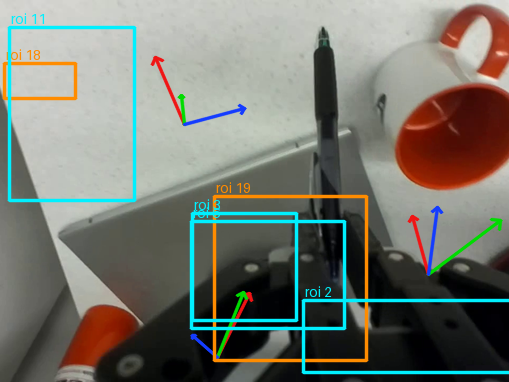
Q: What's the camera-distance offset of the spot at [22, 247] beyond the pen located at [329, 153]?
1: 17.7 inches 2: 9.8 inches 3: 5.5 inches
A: 1
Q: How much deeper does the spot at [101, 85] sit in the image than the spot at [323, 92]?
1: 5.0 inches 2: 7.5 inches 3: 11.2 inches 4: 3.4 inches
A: 2
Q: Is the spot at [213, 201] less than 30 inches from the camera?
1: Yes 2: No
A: 1
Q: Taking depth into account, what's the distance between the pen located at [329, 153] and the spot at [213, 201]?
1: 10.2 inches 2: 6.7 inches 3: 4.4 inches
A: 1
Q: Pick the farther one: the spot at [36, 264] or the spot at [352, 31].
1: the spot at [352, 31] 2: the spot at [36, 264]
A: 2
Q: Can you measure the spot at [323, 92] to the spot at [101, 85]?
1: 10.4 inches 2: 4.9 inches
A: 1
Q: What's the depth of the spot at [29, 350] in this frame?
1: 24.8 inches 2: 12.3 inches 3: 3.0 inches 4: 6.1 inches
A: 1
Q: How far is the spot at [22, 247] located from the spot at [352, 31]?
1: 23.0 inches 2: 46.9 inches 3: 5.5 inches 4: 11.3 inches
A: 1
